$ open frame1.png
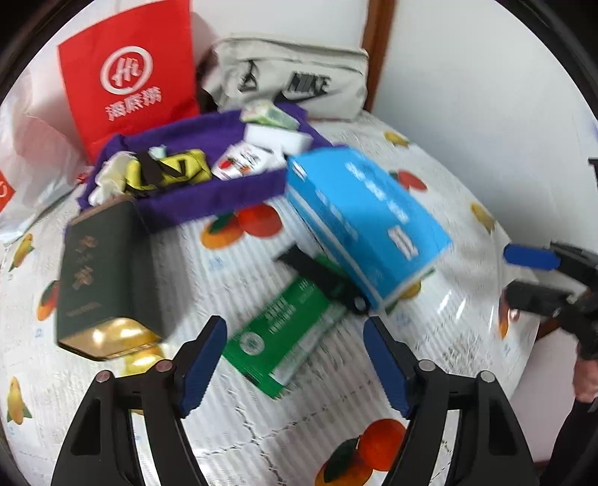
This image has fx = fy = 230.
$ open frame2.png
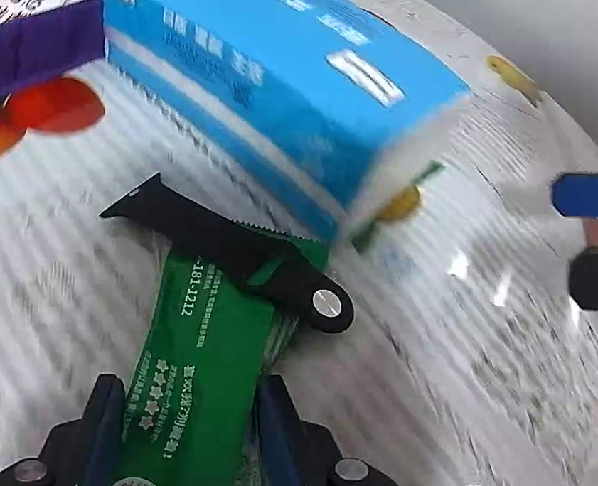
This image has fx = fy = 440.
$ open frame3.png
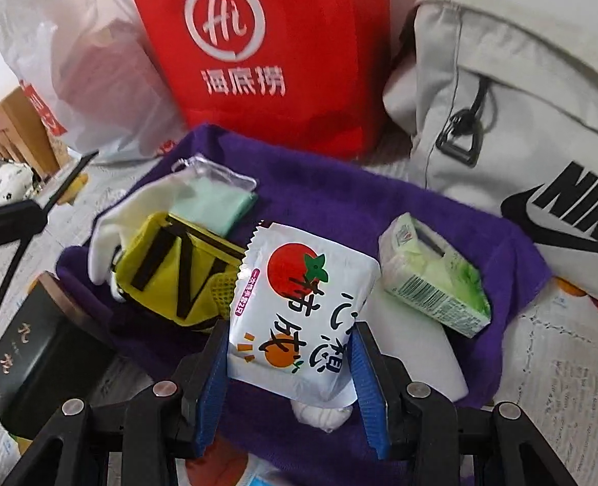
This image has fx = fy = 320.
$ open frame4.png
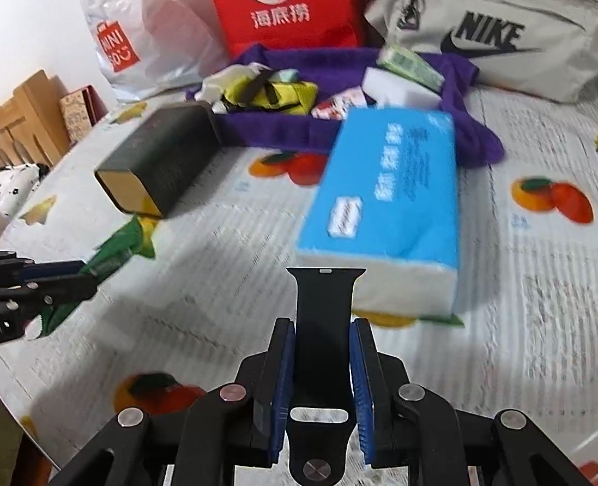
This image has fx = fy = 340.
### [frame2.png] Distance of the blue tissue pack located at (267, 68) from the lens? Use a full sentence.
Along the camera's viewing axis, the blue tissue pack located at (267, 68) is 13.8 cm out.

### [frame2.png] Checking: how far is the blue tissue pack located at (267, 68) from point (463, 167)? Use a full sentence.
The straight-line distance between the blue tissue pack located at (267, 68) and point (463, 167) is 13.6 cm.

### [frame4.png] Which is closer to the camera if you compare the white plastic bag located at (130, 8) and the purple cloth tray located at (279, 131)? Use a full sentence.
Of the white plastic bag located at (130, 8) and the purple cloth tray located at (279, 131), the shallower in depth is the purple cloth tray.

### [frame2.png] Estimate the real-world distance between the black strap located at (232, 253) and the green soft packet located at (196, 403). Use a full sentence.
The distance from the black strap located at (232, 253) to the green soft packet located at (196, 403) is 5.0 cm.

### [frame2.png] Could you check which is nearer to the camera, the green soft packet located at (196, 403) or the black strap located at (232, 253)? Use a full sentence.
Between the black strap located at (232, 253) and the green soft packet located at (196, 403), the nearer to the camera turns out to be the green soft packet.

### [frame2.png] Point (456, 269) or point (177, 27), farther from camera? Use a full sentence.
Measured from the camera, the farther of point (456, 269) and point (177, 27) is point (456, 269).

